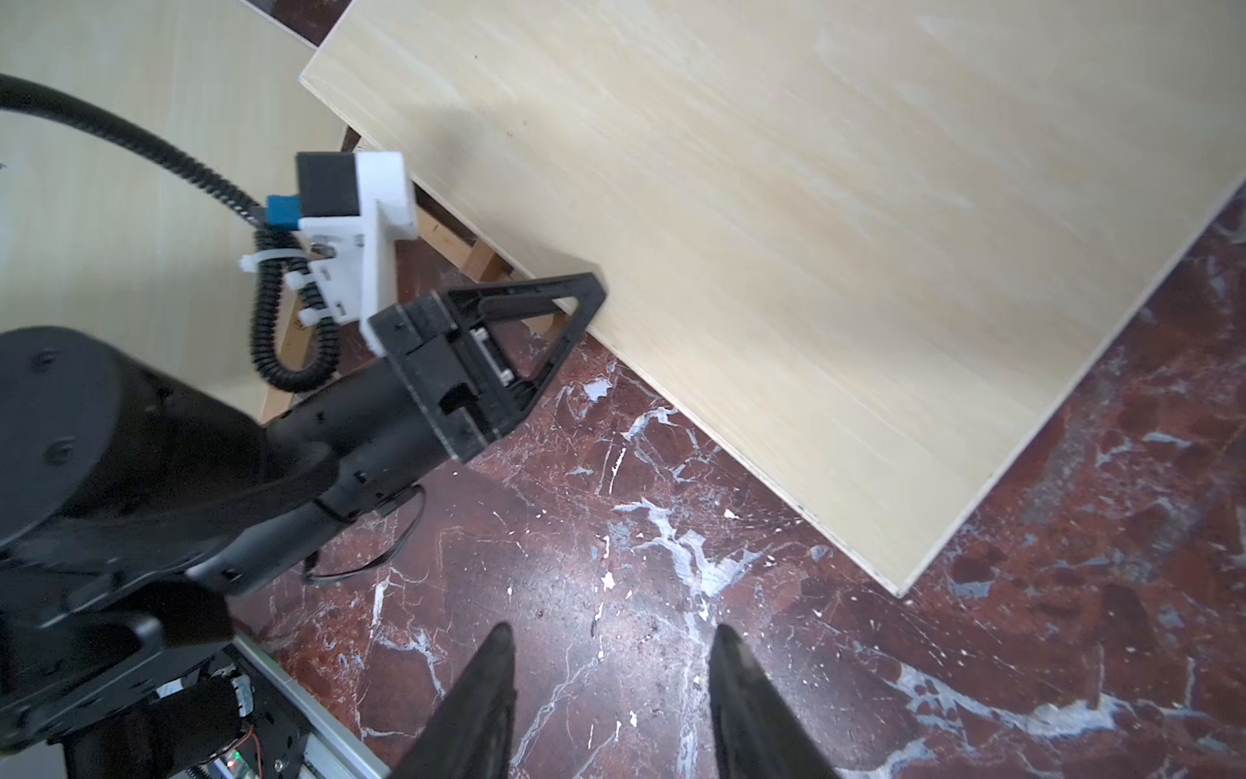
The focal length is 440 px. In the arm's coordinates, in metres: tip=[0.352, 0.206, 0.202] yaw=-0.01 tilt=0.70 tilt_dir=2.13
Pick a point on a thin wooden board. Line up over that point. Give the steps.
Thin wooden board: at (880, 206)
Where the gripper would land: (739, 514)
Gap right in the image ≈ 0.076 m
Gap up in the image ≈ 0.149 m
Image right, in the arm's axes = (cos(yaw), sin(yaw)) = (cos(-0.01), sin(-0.01)) = (1.000, -0.010)
Image up, in the arm's axes = (-sin(yaw), cos(yaw)) = (0.010, 1.000)
Move = gap right × image right + gap up × image up = 0.076 × (1.000, -0.010) + 0.149 × (0.010, 1.000) = (0.077, 0.148) m
New position = tip + move = (0.352, 0.206) + (0.077, 0.148) = (0.429, 0.354) m
Length of the move = √(0.077² + 0.148²) = 0.167 m
Lined up already (within 0.02 m)? 0.167 ≥ 0.02, so no
